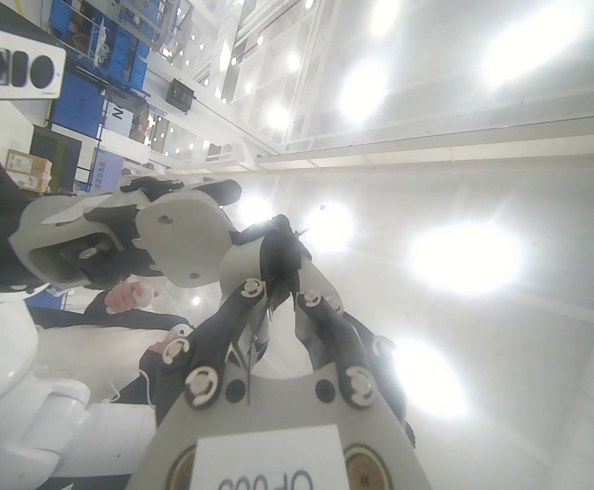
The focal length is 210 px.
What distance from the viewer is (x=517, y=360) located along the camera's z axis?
1.555 meters

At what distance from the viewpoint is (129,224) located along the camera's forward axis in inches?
5.83

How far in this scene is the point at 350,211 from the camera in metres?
2.722

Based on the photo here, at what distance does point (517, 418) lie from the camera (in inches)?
58.98

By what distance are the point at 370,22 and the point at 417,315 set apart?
3880mm

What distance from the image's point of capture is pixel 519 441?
147.5cm

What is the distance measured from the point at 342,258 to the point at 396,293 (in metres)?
0.734

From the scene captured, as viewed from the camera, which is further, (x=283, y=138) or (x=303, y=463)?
(x=283, y=138)

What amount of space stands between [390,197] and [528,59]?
1372 mm

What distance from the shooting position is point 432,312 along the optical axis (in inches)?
77.22

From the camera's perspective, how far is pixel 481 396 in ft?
5.371

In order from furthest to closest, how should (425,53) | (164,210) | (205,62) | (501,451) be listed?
1. (205,62)
2. (425,53)
3. (501,451)
4. (164,210)

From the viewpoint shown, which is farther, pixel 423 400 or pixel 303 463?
pixel 423 400

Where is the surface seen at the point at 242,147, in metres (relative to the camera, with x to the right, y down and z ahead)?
(-0.768, -1.714, 3.682)

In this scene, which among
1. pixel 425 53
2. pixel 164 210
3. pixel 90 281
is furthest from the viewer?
pixel 425 53

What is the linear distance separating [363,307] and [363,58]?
3365 millimetres

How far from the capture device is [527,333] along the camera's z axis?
1.549 m

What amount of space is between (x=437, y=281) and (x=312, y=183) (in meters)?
2.065

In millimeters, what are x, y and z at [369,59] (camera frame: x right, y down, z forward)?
(1144, -2504, 2817)

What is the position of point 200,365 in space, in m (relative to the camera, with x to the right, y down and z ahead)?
(-0.028, 0.041, 0.069)

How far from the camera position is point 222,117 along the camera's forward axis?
3.507 metres

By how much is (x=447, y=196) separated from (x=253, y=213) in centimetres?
323.6

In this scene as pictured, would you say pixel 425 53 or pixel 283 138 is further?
pixel 283 138
